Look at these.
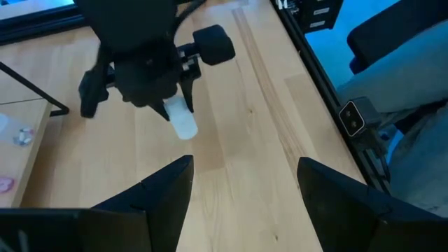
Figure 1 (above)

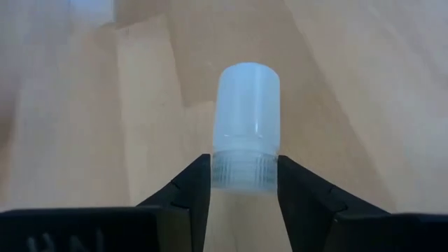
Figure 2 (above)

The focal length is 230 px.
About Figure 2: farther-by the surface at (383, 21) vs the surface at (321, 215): 92 millimeters
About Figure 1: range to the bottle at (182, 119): 334 millimeters
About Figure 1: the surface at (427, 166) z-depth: 305 millimeters
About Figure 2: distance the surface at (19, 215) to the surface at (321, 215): 65 millimeters
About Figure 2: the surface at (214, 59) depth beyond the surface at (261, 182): 72 millimeters
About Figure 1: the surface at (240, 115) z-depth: 392 millimeters
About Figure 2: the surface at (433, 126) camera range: 122 millimeters
